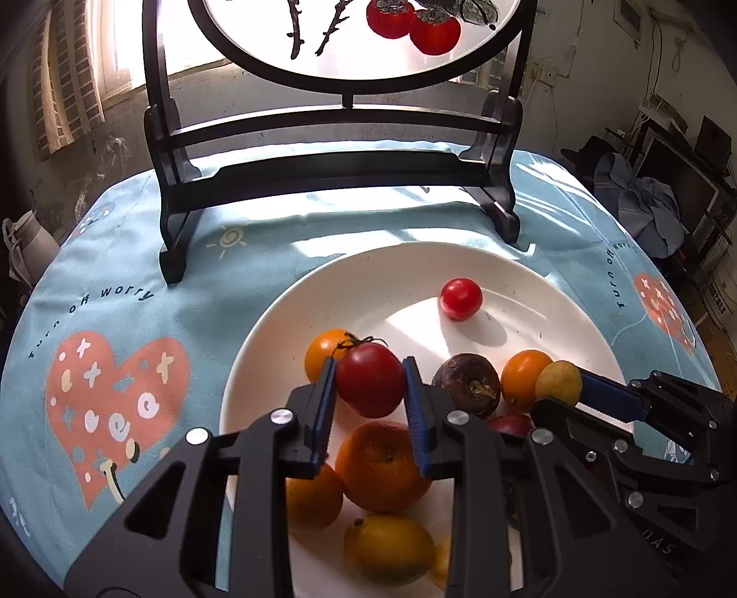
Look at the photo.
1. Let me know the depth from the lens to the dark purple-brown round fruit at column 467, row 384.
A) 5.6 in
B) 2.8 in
A)
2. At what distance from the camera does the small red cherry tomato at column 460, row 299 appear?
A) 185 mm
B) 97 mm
A)
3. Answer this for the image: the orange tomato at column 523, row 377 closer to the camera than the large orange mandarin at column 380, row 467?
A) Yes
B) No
B)
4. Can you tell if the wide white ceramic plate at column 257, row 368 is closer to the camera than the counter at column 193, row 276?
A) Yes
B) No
A)
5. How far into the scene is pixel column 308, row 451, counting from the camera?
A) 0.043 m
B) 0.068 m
B)
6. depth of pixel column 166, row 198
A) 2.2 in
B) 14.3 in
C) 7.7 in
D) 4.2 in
C)
